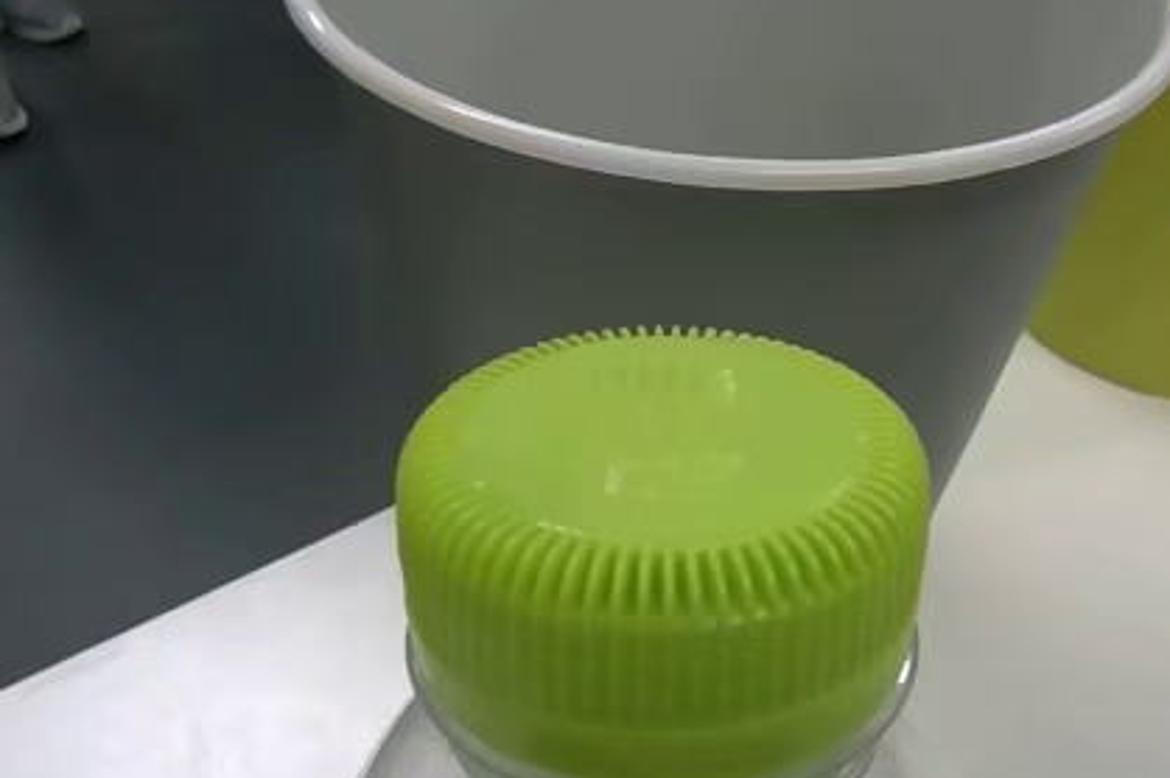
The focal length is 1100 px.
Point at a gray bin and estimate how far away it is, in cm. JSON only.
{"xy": [880, 93], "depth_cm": 36.1}
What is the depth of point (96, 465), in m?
1.44
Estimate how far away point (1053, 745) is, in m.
0.38
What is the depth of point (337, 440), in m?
1.49
